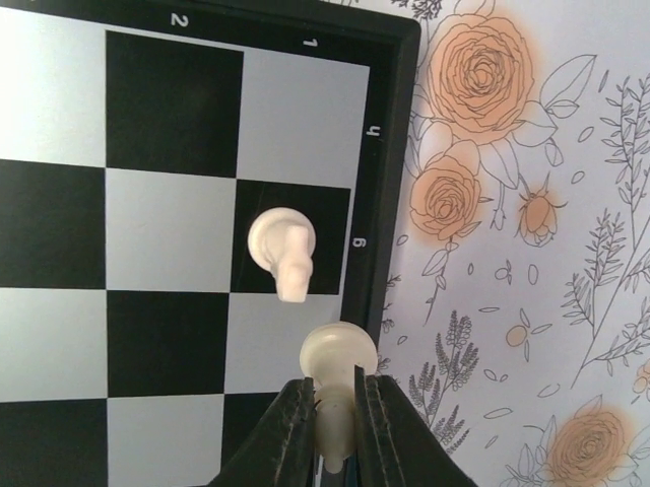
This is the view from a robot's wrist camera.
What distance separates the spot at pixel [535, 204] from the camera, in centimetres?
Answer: 15.7 cm.
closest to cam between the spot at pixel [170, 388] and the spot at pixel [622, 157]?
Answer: The spot at pixel [170, 388].
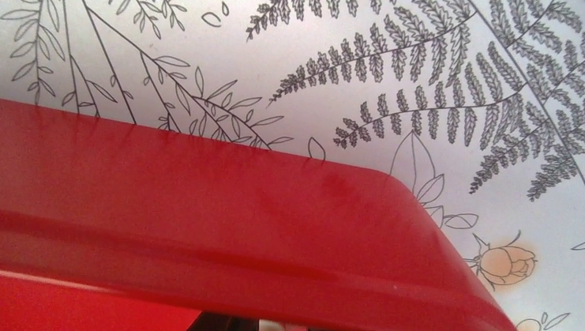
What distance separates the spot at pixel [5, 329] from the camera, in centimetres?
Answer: 12.4 cm.
